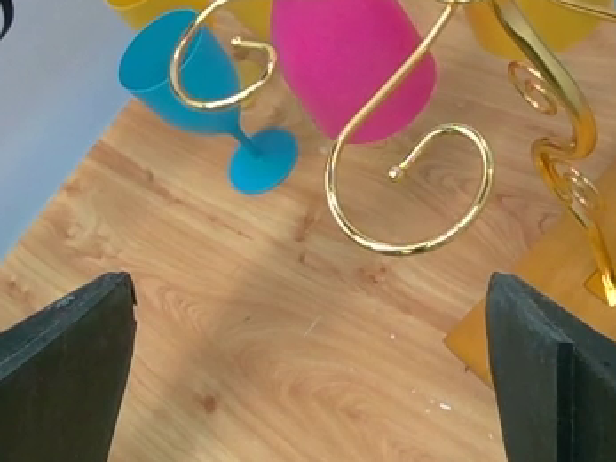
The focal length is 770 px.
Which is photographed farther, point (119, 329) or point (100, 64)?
point (100, 64)

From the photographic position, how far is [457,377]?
21.38 inches

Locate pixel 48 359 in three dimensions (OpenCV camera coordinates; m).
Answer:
(-0.035, 0.018, 0.107)

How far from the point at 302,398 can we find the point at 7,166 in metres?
0.47

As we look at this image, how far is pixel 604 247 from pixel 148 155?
1.649 ft

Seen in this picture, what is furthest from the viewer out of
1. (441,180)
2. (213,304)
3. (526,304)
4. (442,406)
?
(213,304)

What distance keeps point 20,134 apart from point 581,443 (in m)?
0.85

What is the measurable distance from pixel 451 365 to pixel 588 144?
248 millimetres

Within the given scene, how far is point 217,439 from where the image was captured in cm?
60.7

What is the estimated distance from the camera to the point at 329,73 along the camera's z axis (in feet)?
1.28

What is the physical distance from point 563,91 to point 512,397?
223 mm

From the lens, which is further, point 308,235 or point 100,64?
point 100,64

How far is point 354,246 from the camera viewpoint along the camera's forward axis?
0.64 m

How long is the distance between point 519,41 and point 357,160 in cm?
37.1

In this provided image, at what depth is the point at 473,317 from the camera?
0.54 metres

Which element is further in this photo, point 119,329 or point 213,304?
point 213,304

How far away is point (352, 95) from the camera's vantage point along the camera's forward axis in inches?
15.72

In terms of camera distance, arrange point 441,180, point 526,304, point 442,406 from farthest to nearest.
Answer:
1. point 441,180
2. point 442,406
3. point 526,304

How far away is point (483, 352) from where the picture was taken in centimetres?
52.3

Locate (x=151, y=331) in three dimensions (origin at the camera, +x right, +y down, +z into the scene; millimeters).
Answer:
(-138, 88, 691)

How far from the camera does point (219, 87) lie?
61.6 centimetres

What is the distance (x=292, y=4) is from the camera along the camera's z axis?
1.225ft

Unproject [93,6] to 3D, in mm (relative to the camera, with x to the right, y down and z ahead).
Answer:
(-243, -255, 862)
